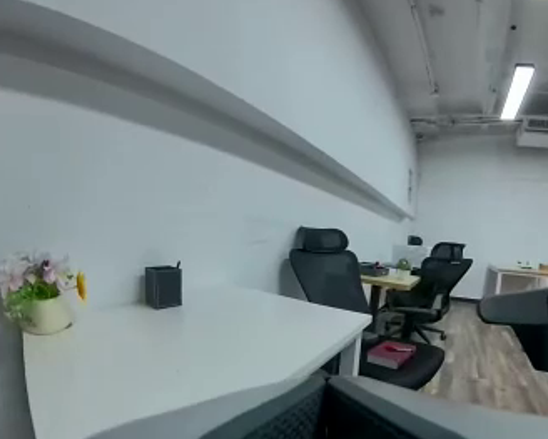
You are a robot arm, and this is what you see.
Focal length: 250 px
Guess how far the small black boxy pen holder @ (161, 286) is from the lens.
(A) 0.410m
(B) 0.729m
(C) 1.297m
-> (B)
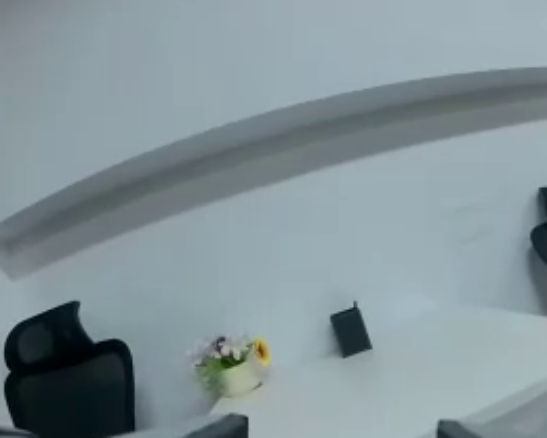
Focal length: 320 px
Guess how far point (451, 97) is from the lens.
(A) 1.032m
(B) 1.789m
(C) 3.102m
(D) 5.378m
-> (A)
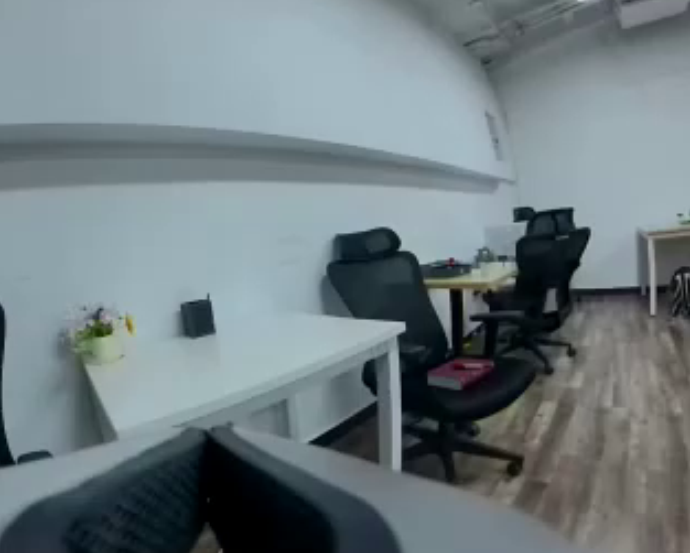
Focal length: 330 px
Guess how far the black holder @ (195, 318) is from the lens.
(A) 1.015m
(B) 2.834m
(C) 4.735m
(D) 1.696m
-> (A)
